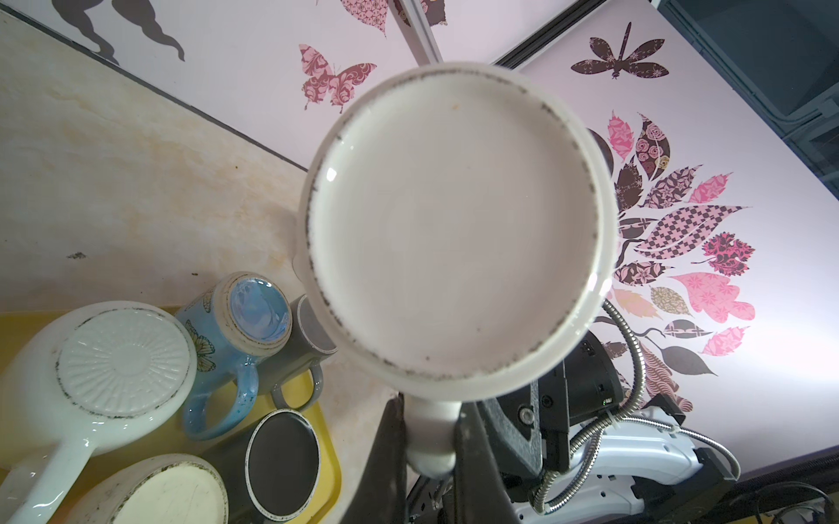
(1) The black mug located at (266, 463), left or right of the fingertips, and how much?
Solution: left 5.1in
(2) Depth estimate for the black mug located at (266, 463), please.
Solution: 9.6in
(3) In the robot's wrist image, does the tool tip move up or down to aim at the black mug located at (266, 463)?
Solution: down
